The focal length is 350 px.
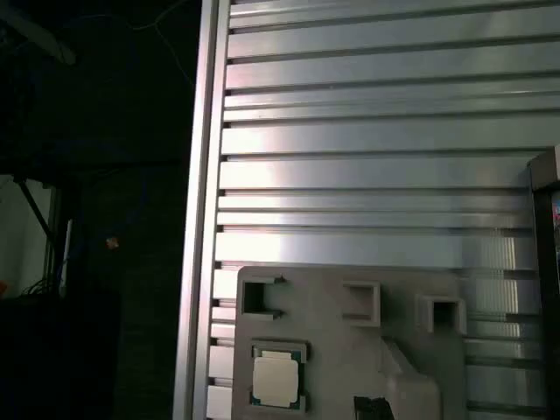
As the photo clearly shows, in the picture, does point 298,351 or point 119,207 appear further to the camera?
point 119,207

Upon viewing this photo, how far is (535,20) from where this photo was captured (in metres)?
0.351

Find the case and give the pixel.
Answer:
(547, 220)

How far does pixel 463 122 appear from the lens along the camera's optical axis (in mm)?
349

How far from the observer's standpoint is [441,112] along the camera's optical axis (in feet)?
1.155

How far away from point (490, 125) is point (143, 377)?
1.213 metres

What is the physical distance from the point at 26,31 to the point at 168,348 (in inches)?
48.22

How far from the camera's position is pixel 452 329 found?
1.056 ft

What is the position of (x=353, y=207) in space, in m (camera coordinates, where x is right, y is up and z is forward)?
(0.075, 0.006, 0.354)

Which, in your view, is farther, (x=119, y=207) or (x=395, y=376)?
(x=119, y=207)

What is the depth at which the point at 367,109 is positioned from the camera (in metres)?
0.360

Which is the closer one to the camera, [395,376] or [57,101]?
[395,376]

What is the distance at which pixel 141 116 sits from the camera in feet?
4.069

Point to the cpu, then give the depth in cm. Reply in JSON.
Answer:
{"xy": [278, 379], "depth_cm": 33.0}

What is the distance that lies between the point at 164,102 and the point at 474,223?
1157 mm

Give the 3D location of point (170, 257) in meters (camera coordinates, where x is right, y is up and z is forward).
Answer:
(-0.372, -0.148, 1.171)

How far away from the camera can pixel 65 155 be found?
125.7 cm

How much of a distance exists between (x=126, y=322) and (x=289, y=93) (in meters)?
1.073

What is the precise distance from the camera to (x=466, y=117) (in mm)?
349
